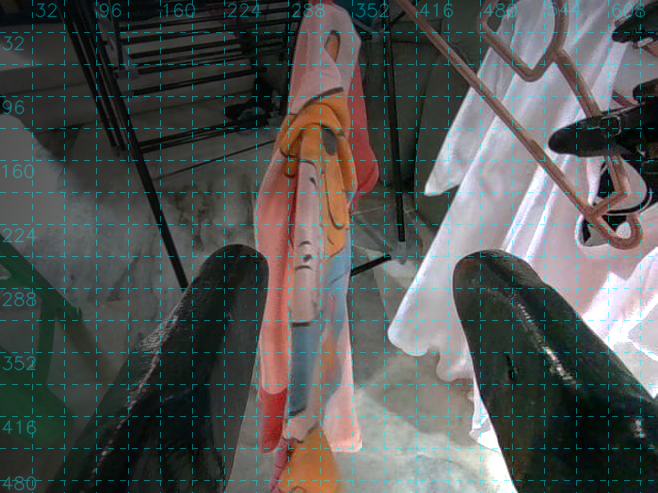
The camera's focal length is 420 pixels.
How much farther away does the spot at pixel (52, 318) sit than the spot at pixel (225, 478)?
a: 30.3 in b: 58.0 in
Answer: a
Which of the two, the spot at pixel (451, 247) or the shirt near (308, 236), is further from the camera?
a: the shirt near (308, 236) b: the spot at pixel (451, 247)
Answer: b
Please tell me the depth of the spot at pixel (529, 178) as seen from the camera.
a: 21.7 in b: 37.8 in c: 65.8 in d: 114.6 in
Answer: a
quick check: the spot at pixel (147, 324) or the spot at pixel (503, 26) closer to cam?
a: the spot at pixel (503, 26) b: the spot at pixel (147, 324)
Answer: a
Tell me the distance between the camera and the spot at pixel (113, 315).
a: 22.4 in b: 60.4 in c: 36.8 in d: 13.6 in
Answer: c
